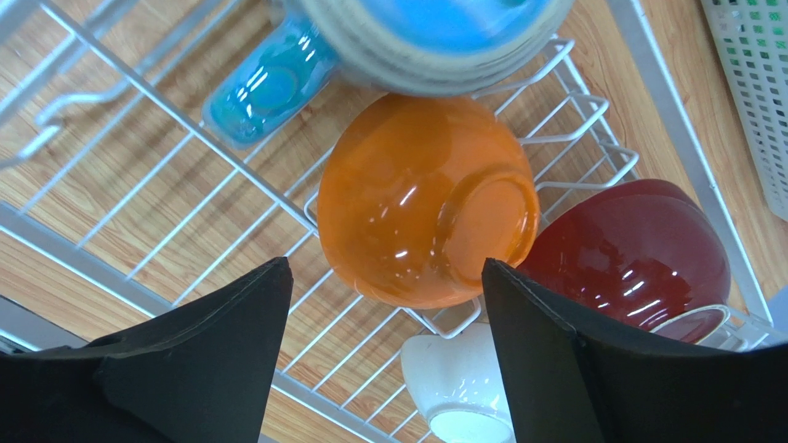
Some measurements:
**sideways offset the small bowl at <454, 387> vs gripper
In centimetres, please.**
3.7 cm to the right

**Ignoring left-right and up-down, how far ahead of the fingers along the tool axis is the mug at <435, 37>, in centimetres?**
1.5 cm

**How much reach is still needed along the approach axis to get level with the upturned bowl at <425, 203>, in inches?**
0.9 in

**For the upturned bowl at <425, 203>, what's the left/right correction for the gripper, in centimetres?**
1.5 cm to the right

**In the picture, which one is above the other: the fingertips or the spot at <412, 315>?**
the fingertips

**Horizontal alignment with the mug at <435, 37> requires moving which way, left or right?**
right

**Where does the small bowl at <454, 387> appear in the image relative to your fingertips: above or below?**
below

